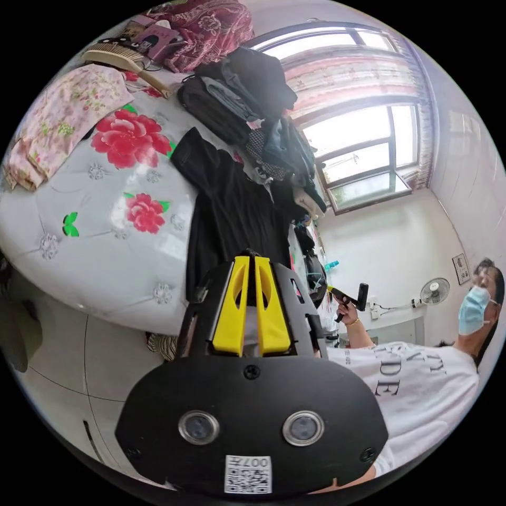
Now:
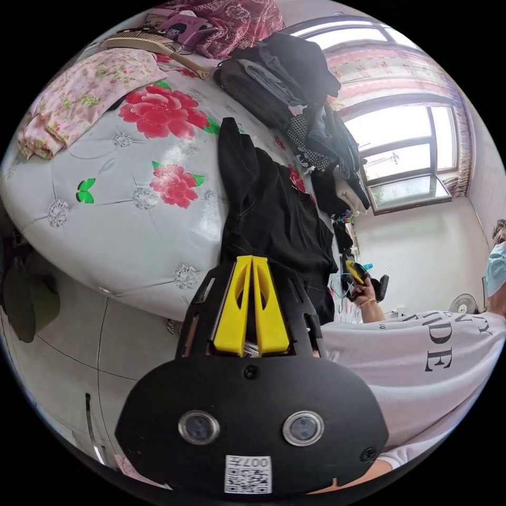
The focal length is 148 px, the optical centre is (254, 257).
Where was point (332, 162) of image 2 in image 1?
[288, 172]
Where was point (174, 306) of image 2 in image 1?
[155, 320]
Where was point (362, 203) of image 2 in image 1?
[320, 207]
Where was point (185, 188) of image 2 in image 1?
[154, 215]
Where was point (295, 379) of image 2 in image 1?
on the gripper
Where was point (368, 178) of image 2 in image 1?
[329, 180]
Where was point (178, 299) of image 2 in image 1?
[158, 313]
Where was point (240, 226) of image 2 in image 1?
[203, 244]
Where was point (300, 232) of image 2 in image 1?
[260, 242]
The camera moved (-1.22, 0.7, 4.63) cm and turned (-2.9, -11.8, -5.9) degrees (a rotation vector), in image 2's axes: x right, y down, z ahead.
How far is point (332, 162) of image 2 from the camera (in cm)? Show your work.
Match in image 1: (288, 172)
Lens distortion: too large to triangulate
Depth by eye ≈ 56.8 cm
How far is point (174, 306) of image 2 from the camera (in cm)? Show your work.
Match in image 1: (155, 320)
Lens distortion: too large to triangulate
Depth by eye ≈ 18.6 cm
